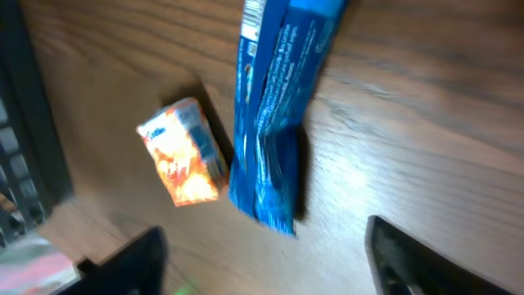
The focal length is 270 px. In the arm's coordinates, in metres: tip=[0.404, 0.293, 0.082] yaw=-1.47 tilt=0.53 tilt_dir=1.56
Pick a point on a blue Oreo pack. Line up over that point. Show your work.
Blue Oreo pack: pixel (288, 28)
Where the gripper would land: (331, 159)
Offset right in the picture ≈ -0.013 m
Offset up in the picture ≈ 0.073 m
Picture right, in the arm's axes = (cos(yaw), sin(yaw)) = (cos(-1.47), sin(-1.47)) = (0.101, -0.995)
Picture up, in the arm's axes = (-sin(yaw), cos(yaw)) = (0.995, 0.101)
Move = offset right × picture right + offset up × picture up = -0.013 × (0.101, -0.995) + 0.073 × (0.995, 0.101) = (0.071, 0.020) m
Goal = tip + move = (0.404, 0.293) + (0.071, 0.020) = (0.475, 0.313) m
Distance to move = √(0.071² + 0.020²) = 0.074 m
Already lined up (within 0.02 m)? 0.074 ≥ 0.02, so no
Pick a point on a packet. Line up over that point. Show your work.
Packet: pixel (175, 132)
Where the gripper would land: (331, 159)
Offset right in the picture ≈ -0.104 m
Offset up in the picture ≈ 0.007 m
Picture right, in the arm's axes = (cos(yaw), sin(yaw)) = (cos(-1.47), sin(-1.47)) = (0.101, -0.995)
Picture up, in the arm's axes = (-sin(yaw), cos(yaw)) = (0.995, 0.101)
Move = offset right × picture right + offset up × picture up = -0.104 × (0.101, -0.995) + 0.007 × (0.995, 0.101) = (-0.004, 0.104) m
Goal = tip + move = (0.404, 0.293) + (-0.004, 0.104) = (0.400, 0.397) m
Distance to move = √((-0.004)² + 0.104²) = 0.104 m
Already lined up (within 0.02 m)? 0.104 ≥ 0.02, so no
